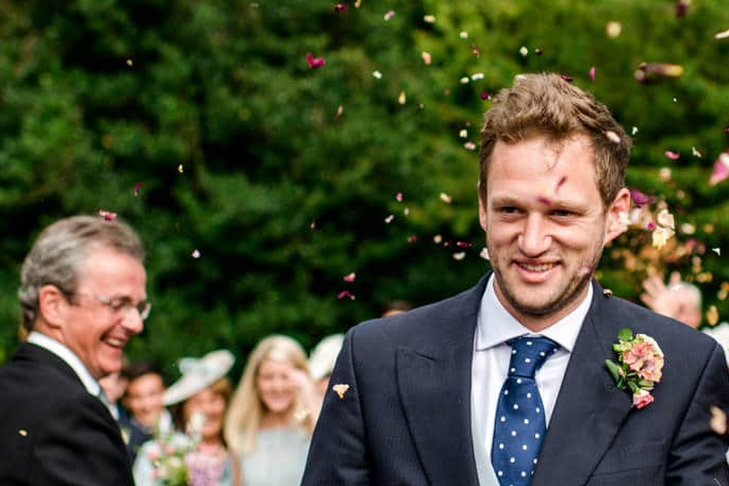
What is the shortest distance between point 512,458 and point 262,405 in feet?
17.8

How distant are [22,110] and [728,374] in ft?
51.5

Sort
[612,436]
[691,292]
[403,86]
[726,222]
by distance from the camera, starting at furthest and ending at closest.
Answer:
1. [403,86]
2. [726,222]
3. [691,292]
4. [612,436]

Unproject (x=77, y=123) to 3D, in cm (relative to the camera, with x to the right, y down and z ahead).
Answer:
(-364, -153, 1780)

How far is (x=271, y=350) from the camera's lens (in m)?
8.36

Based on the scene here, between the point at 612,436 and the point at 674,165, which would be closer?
the point at 612,436

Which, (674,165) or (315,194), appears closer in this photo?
(674,165)

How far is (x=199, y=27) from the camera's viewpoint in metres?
17.5

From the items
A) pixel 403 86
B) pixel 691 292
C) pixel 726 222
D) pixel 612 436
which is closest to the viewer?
pixel 612 436

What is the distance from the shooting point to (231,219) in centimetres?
1747

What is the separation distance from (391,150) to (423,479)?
14115 millimetres

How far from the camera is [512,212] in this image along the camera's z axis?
3.12m

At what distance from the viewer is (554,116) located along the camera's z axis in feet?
10.1

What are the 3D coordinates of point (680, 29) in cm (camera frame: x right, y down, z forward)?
(269, -183, 1129)

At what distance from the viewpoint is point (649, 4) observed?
1103 cm

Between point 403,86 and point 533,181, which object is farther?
point 403,86

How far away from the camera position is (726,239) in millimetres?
10661

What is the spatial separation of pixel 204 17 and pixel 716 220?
9.08 metres

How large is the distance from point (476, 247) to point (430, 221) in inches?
28.3

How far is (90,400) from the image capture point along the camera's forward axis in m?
4.47

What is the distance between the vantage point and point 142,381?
978cm

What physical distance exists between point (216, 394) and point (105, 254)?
4.87 m

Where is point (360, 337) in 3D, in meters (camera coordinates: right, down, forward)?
(-0.01, 0.23, 3.33)
